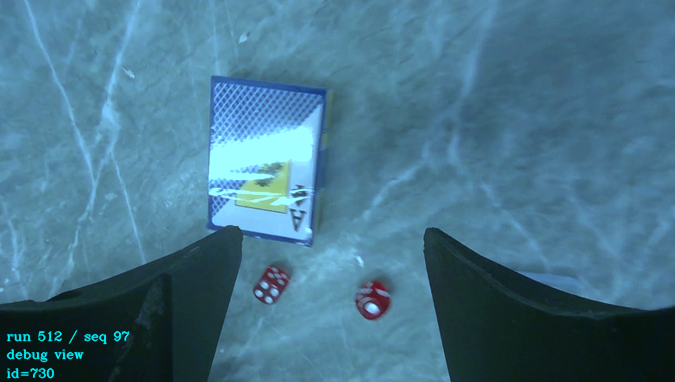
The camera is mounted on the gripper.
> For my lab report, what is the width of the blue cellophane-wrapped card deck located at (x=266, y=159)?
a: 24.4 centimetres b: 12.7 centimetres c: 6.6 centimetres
c
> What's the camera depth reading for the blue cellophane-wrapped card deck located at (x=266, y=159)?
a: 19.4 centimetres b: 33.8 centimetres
a
